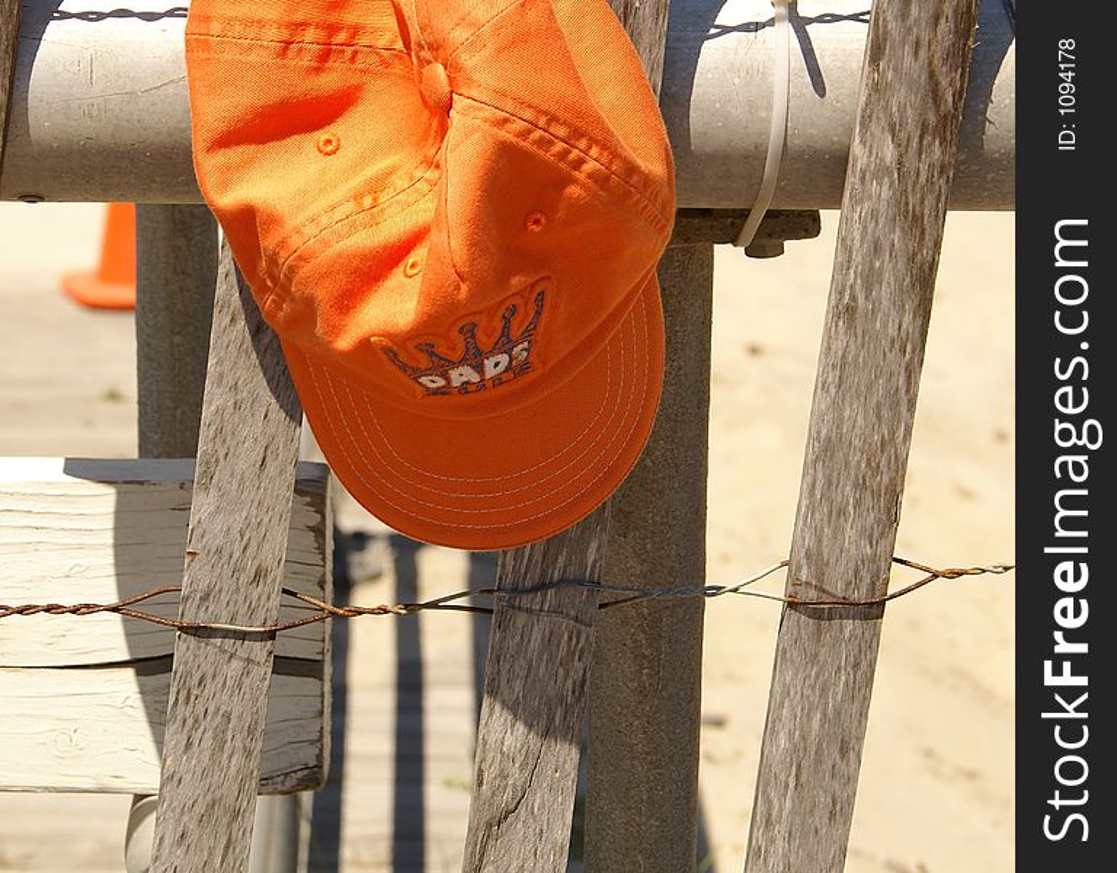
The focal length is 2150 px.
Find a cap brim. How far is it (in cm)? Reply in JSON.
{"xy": [495, 450], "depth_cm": 97.8}
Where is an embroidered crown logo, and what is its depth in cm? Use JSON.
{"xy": [476, 357], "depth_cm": 91.7}
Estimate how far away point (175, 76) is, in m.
0.944
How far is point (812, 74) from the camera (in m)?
0.964
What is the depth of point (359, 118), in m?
0.912
